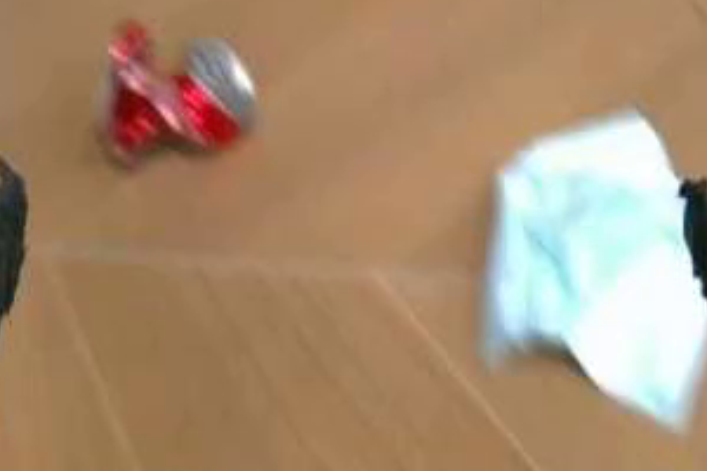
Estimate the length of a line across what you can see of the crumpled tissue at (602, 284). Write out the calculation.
Physical size ≈ 13.3 cm
Opposite edges: (590, 379), (624, 115)
Size in the image = √((624 − 590)² + (379 − 115)²) = 266 px
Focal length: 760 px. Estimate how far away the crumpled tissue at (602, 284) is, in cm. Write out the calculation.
Distance from the camera = focal length × physical size ÷ size in the image = 760 × 13.3 ÷ 266 = 38.0 cm
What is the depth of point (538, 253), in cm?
37.6
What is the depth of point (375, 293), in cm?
40.1
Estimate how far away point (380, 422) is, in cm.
35.5
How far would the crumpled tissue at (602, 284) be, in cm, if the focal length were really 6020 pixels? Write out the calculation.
Distance from the camera = focal length × physical size ÷ size in the image = 6020 × 13.3 ÷ 266 = 301.0 cm
